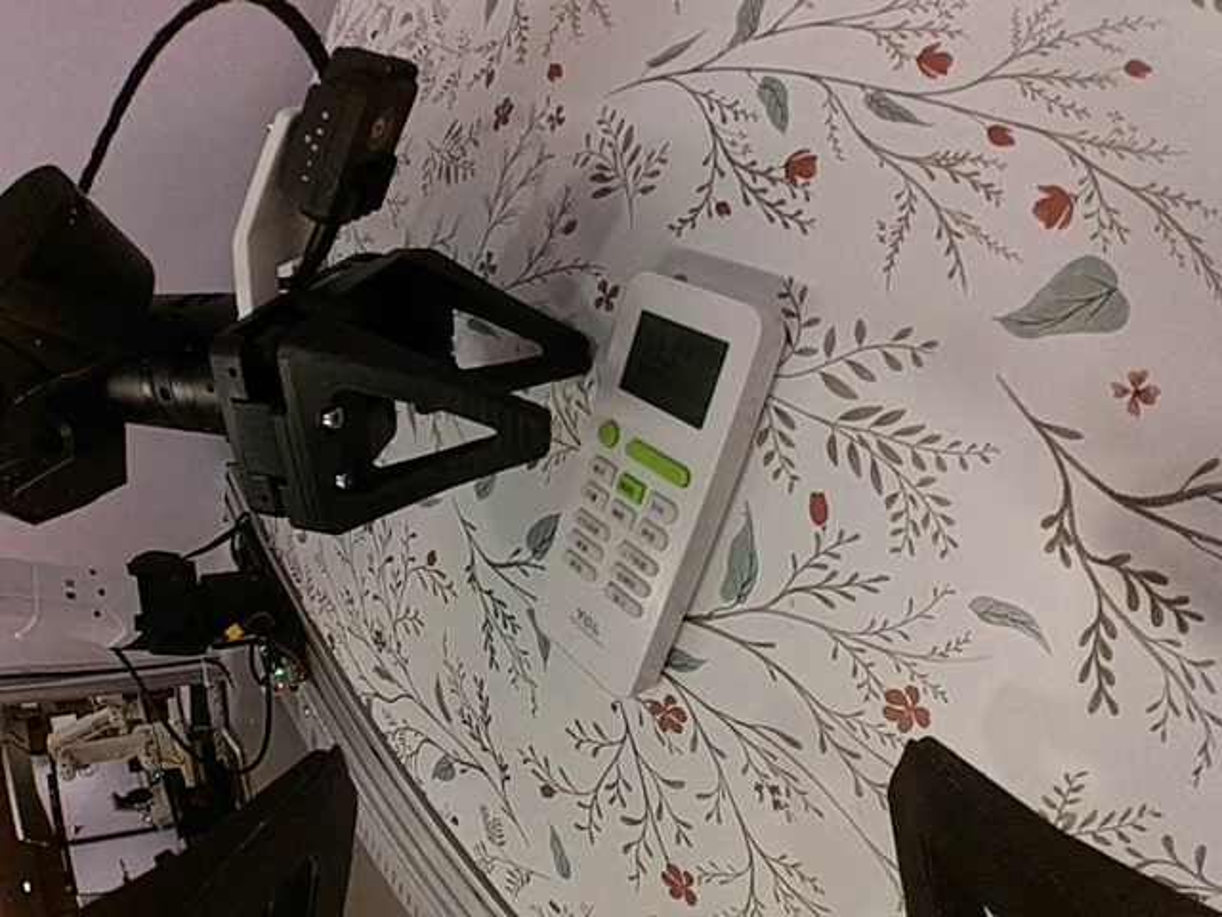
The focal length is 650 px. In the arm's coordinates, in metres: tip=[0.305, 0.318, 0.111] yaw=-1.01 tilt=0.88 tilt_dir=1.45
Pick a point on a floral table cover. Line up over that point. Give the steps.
Floral table cover: pixel (969, 553)
Spot straight below the gripper: (871, 660)
Offset right in the picture ≈ 0.029 m
Offset up in the picture ≈ 0.030 m
Picture right, in the arm's axes = (cos(yaw), sin(yaw)) = (cos(-1.01), sin(-1.01)) = (0.532, -0.847)
Picture up, in the arm's axes = (-sin(yaw), cos(yaw)) = (0.847, 0.532)
Move = offset right * picture right + offset up * picture up = 0.029 * (0.532, -0.847) + 0.030 * (0.847, 0.532) = (0.041, -0.009) m
Target = tip + move = (0.305, 0.318) + (0.041, -0.009) = (0.346, 0.309) m
Length of the move = sqrt(0.041^2 + (-0.009)^2) = 0.042 m
Already lined up (within 0.02 m)? 0.042 >= 0.02, so no
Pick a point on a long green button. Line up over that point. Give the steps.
Long green button: pixel (663, 467)
Spot straight below the gripper: (871, 660)
Offset right in the picture ≈ -0.060 m
Offset up in the picture ≈ 0.057 m
Picture right, in the arm's axes = (cos(yaw), sin(yaw)) = (cos(-1.01), sin(-1.01)) = (0.532, -0.847)
Picture up, in the arm's axes = (-sin(yaw), cos(yaw)) = (0.847, 0.532)
Move = offset right * picture right + offset up * picture up = -0.060 * (0.532, -0.847) + 0.057 * (0.847, 0.532) = (0.016, 0.081) m
Target = tip + move = (0.305, 0.318) + (0.016, 0.081) = (0.321, 0.399) m
Length of the move = sqrt(0.016^2 + 0.081^2) = 0.083 m
Already lined up (within 0.02 m)? 0.083 >= 0.02, so no
